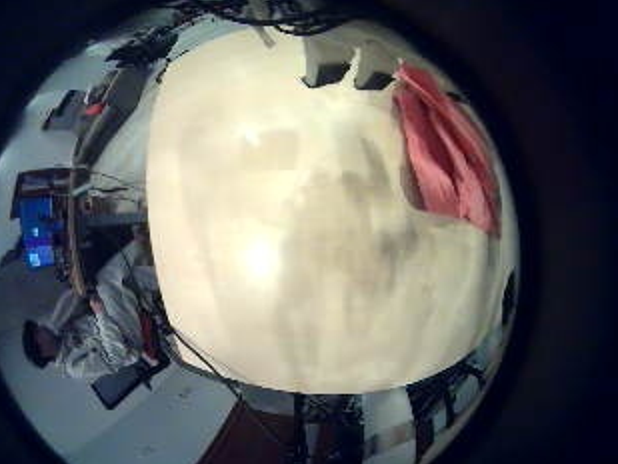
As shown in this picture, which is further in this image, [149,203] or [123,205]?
[123,205]

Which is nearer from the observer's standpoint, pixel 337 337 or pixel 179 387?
pixel 337 337

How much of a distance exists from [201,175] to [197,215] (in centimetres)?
5.4

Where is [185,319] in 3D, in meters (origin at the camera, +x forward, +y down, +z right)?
(0.159, 0.143, -0.196)

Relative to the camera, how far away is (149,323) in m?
0.43

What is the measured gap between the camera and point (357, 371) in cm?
16.6

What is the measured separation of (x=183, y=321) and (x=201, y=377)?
1722 millimetres

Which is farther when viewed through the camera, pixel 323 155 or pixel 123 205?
pixel 123 205

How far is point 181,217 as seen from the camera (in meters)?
0.16

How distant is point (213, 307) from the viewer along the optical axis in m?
0.16

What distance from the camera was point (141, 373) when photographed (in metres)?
0.23

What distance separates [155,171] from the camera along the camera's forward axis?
0.506 ft

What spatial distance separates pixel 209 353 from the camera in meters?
0.16

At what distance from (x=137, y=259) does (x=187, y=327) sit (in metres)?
0.91

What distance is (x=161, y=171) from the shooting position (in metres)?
0.15

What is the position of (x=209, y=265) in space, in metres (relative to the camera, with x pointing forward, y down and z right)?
(0.159, 0.040, -0.126)

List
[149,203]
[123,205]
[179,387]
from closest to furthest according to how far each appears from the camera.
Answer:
[149,203], [179,387], [123,205]

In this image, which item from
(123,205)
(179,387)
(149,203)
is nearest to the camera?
(149,203)

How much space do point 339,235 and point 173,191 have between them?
0.752 feet

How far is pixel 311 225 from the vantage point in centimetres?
16.0

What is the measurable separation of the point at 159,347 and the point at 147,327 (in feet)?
0.62

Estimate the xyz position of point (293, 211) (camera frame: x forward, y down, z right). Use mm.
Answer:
(160, -22, -16)

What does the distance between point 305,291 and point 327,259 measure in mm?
43
